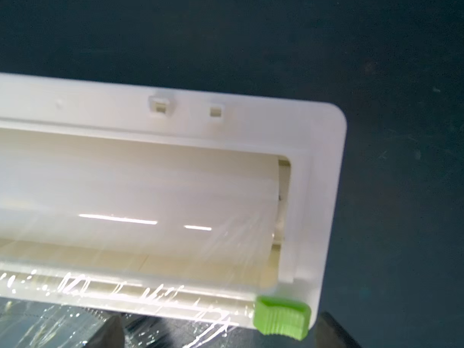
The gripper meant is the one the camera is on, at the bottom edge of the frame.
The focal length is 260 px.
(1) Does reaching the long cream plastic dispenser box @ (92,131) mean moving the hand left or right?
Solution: Left.
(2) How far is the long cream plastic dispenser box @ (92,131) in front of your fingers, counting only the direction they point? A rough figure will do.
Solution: 0.04m.
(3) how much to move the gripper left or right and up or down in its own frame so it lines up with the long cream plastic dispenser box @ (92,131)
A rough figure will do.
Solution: 0.06m left, then 0.06m up.
